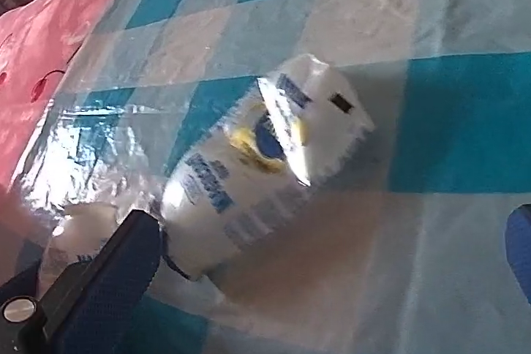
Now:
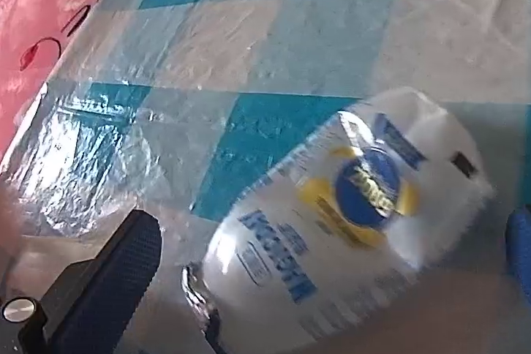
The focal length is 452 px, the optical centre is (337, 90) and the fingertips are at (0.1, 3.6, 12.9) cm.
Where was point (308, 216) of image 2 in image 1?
[233, 155]
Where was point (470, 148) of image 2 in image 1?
[348, 91]
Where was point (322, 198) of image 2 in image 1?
[245, 142]
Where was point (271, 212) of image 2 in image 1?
[207, 154]
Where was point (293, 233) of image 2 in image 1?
[220, 165]
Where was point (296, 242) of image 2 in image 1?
[221, 170]
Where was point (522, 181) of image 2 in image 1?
[401, 118]
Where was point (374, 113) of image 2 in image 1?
[279, 73]
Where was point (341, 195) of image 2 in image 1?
[259, 138]
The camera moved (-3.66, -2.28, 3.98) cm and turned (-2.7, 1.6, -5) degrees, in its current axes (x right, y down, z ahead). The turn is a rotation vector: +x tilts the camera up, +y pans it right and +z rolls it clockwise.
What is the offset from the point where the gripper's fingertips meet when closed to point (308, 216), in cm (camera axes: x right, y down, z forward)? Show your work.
In image 1: (233, 155)
Lens distortion: small
With the camera's turn undone = (233, 155) rotated by (2.7, -1.6, 5) degrees = (216, 124)
Parallax in x = 216 - 308 = -92 px
Pixels from centre = 216 - 337 = -121 px
Depth = (focal length · move right - pixels from centre · move ahead) / parallax = (452 · (-3.66) - (-121) · 3.98) / (-92) = (-1654.32 - (-481.58)) / (-92) = -1172.74 / (-92) = 12.7 cm
Right of the camera ≈ -0.9 cm
Down from the camera ≈ 3.7 cm
From the fingertips = (right, down, depth) - fingertips = (-0.9, 3.7, 12.7) - (0.1, 3.6, 12.9) = (-1.0, 0.1, -0.2) cm
Would closing now pinch that exact spot? yes
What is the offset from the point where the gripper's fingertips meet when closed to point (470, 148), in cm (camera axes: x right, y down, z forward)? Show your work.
In image 1: (348, 91)
Lens distortion: small
With the camera's turn undone = (348, 91) rotated by (2.7, -1.6, 5) degrees = (336, 70)
Parallax in x = 336 - 470 = -134 px
Pixels from centre = 336 - 337 = -1 px
Depth = (focal length · move right - pixels from centre · move ahead) / parallax = (452 · (-3.66) - (-1) · 3.98) / (-134) = (-1654.32 - (-3.98)) / (-134) = -1650.34 / (-134) = 12.3 cm
Right of the camera ≈ 3.8 cm
Down from the camera ≈ 1.7 cm
From the fingertips = (right, down, depth) - fingertips = (3.8, 1.7, 12.3) - (0.1, 3.6, 12.9) = (3.7, -1.9, -0.6) cm
Would closing now pinch that exact spot? no
